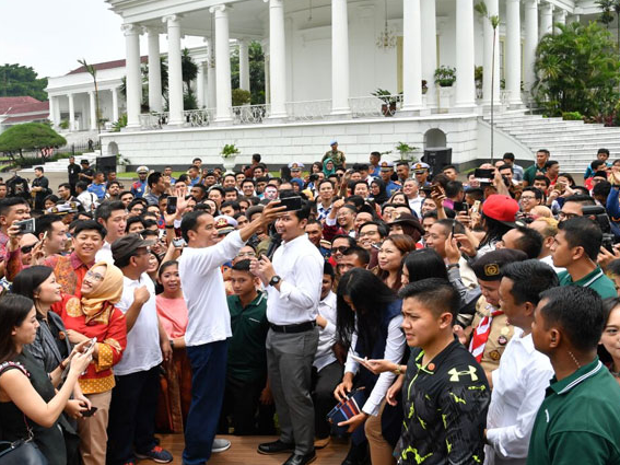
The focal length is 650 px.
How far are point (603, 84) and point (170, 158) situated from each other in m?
20.7

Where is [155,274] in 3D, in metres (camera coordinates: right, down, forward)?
(-1.61, 0.43, 6.78)

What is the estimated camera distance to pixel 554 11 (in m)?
36.0

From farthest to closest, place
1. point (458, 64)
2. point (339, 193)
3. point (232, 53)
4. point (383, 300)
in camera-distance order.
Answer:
point (232, 53) > point (458, 64) > point (339, 193) > point (383, 300)

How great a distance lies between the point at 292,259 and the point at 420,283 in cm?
176

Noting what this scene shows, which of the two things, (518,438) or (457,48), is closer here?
(518,438)

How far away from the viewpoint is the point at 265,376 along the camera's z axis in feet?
20.2

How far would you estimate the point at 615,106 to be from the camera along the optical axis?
97.1 ft

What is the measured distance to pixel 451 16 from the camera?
31205 mm

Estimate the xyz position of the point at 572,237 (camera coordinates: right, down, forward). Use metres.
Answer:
(1.70, 0.04, 4.23)

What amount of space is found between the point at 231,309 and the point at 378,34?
26.9 metres

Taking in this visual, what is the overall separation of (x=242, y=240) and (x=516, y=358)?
2.15 metres

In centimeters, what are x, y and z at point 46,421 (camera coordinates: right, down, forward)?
(-148, 106, 363)

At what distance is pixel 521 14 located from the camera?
119ft

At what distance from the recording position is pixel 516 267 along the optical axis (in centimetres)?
355

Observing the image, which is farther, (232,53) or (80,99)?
(80,99)

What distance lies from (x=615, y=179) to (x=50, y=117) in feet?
234

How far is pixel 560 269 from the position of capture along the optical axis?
4.92 metres

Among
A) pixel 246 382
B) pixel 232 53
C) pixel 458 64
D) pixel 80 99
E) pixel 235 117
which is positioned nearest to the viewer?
pixel 246 382

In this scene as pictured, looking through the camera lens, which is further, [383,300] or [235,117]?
[235,117]

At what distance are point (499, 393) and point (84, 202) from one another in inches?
457

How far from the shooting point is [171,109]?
32.3 metres

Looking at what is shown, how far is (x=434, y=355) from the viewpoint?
3510 mm
